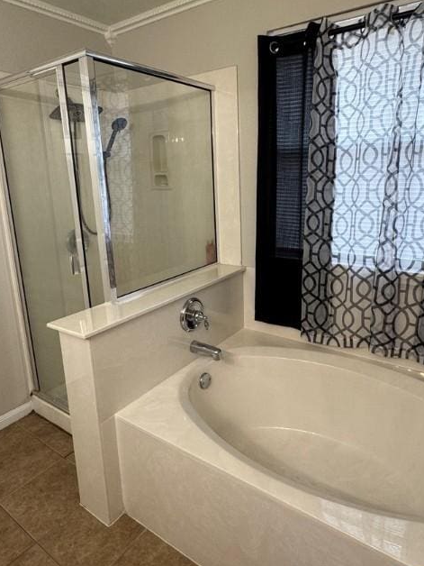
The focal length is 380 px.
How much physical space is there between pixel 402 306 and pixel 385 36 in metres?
1.19

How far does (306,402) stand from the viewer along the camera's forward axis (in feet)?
6.38

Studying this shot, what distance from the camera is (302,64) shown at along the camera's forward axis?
1.74m

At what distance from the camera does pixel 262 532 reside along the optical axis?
4.02 feet

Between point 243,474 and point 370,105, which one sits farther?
point 370,105

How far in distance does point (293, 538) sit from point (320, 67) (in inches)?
72.1

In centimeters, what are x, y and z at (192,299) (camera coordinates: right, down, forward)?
(-10, 8, 191)

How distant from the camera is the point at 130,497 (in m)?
1.67

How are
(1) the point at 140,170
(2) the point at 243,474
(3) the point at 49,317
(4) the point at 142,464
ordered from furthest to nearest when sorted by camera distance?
1. (3) the point at 49,317
2. (1) the point at 140,170
3. (4) the point at 142,464
4. (2) the point at 243,474

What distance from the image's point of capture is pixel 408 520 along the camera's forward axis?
1073 millimetres

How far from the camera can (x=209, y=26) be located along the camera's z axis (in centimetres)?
202

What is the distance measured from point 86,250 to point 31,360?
100 cm

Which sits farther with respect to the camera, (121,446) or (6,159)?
(6,159)

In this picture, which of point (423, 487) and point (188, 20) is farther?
point (188, 20)

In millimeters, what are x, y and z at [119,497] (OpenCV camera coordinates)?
(-390, 906, 1689)

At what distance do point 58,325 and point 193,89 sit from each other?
1.44 meters

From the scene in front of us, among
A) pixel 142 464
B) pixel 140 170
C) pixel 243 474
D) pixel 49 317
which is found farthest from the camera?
pixel 49 317

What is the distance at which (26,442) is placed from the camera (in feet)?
7.21

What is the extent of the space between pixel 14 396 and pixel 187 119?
1.92 m

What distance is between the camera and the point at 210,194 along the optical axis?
2277mm

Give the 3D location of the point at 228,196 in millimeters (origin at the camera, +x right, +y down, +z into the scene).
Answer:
(98, -514, 2220)

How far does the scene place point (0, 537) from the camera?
1656 mm

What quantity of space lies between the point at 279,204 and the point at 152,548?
5.33 ft
